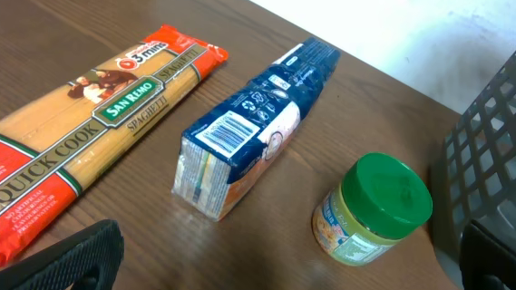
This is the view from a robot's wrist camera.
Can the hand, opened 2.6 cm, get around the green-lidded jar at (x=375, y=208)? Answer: No
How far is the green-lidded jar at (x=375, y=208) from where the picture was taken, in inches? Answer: 8.3 in
